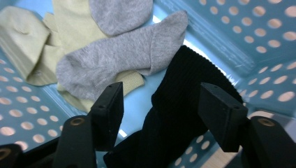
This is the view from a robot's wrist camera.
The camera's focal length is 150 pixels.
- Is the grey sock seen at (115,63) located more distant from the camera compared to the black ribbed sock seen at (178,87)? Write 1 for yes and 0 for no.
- 1
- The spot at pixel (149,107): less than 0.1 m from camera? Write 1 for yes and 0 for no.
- 0
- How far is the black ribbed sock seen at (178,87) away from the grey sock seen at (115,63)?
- 69 mm
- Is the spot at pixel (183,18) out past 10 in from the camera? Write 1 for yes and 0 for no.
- 0
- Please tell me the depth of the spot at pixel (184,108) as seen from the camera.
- 126 mm
